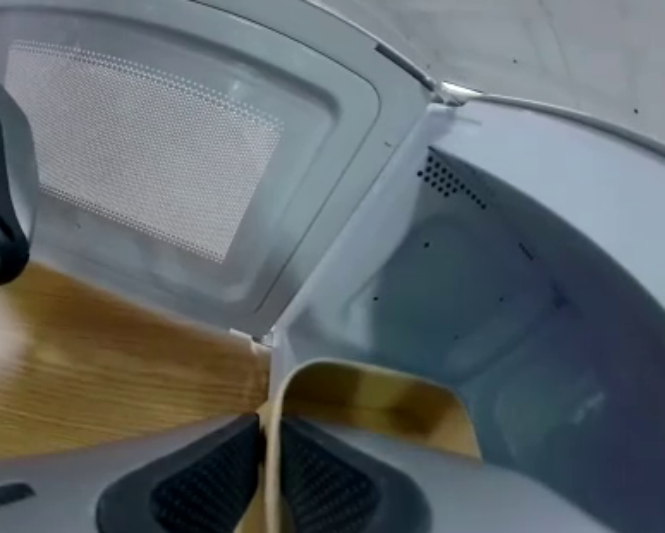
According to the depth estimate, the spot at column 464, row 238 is 18.9cm from the camera.
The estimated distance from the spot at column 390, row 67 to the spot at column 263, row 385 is 24.6cm.
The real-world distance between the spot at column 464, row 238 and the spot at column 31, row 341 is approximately 34.0cm.
